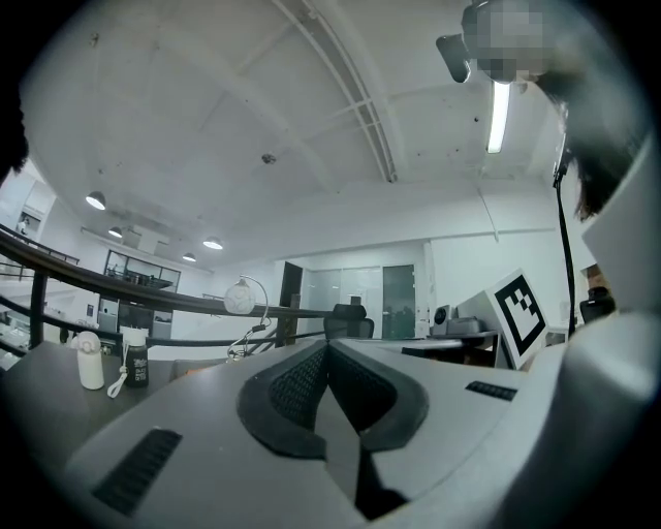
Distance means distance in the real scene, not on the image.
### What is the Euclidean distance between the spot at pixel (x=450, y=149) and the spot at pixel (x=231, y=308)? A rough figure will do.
Just about 271 centimetres.

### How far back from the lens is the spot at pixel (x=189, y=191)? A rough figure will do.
228 centimetres or so.

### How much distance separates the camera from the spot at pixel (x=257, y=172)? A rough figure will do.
Close to 220 centimetres.

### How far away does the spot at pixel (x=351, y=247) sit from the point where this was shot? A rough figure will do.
Roughly 223 centimetres from the viewpoint.

